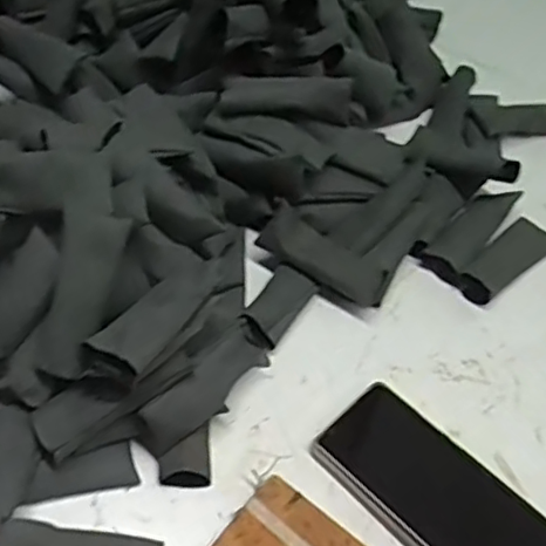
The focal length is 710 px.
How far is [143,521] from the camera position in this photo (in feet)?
1.472

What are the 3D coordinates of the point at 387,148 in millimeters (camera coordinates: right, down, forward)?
(96, -106, 603)

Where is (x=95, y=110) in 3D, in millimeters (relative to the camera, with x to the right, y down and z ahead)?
(-136, -125, 531)

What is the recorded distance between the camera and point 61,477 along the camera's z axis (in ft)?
1.473

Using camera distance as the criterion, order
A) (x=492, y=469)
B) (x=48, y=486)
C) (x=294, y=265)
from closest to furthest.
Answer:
(x=48, y=486)
(x=492, y=469)
(x=294, y=265)

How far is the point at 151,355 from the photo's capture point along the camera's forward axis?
0.426 m

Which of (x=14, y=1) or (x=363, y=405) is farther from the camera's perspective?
(x=14, y=1)

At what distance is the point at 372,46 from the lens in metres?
0.688

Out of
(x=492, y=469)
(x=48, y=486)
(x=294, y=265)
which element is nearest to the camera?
(x=48, y=486)

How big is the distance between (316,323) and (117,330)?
188 mm

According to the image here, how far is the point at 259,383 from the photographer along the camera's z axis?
518 millimetres

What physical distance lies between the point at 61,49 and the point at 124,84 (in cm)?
6.2

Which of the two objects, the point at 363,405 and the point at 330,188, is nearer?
the point at 363,405

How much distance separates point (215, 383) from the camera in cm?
47.1

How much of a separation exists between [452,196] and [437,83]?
6.26 inches

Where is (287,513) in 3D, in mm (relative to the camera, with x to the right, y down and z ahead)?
(9, 153, 452)

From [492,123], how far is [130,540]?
52.0cm

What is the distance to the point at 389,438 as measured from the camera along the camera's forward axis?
49.0cm

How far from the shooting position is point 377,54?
69.2 cm

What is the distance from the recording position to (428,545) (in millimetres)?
448

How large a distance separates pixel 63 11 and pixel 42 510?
43.0 cm

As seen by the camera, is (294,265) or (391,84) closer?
(294,265)

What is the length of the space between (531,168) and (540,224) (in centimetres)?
5.9
